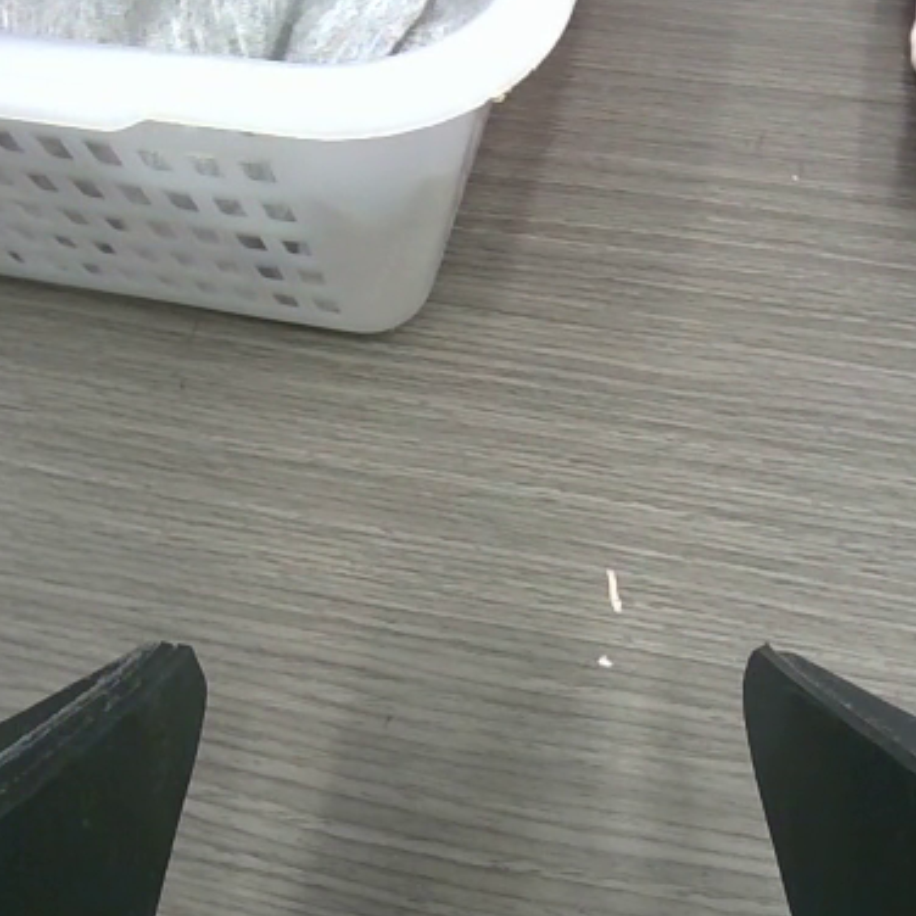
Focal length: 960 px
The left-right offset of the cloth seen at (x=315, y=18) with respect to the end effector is 31 millimeters to the left.
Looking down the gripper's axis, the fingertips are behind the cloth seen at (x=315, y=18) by 121 millimeters.
